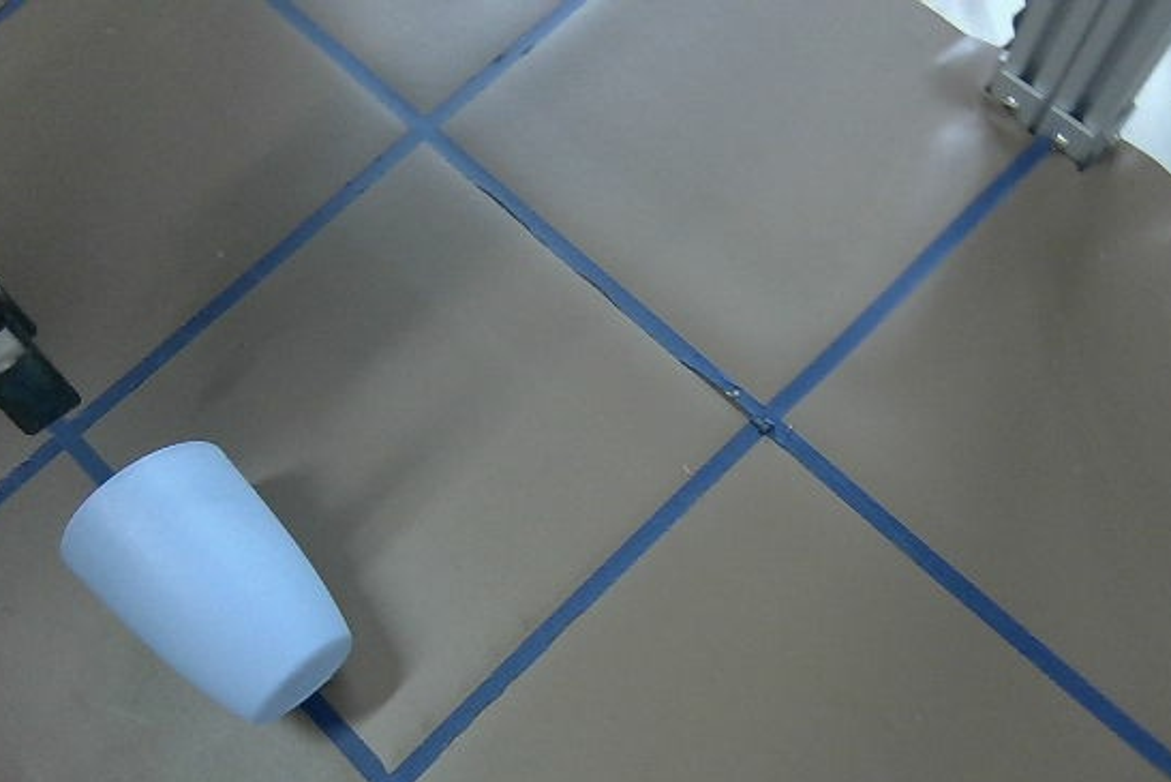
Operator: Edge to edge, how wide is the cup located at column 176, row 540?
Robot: 7.0 cm.
